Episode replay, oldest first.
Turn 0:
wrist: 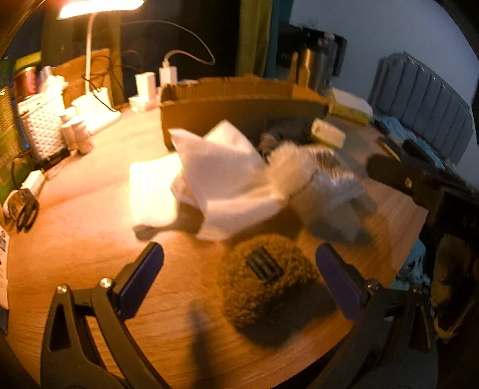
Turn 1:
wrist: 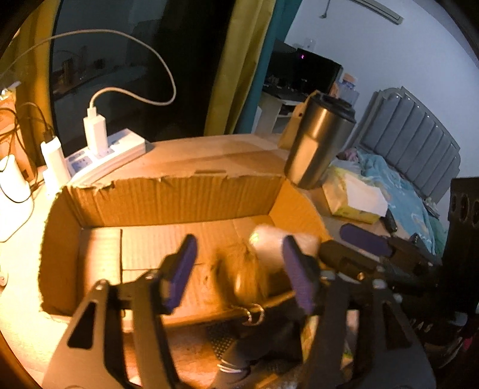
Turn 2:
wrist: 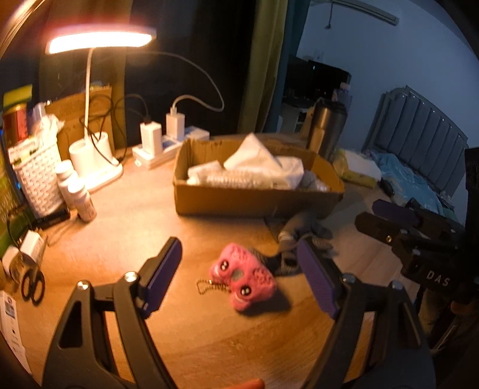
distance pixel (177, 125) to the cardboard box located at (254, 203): 265mm
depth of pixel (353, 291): 59mm
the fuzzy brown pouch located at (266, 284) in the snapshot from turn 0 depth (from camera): 104mm
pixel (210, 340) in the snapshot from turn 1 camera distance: 127mm
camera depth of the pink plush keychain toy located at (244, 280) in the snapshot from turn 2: 171mm
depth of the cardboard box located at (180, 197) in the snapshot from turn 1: 186mm
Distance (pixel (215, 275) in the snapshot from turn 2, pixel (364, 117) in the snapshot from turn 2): 2160mm
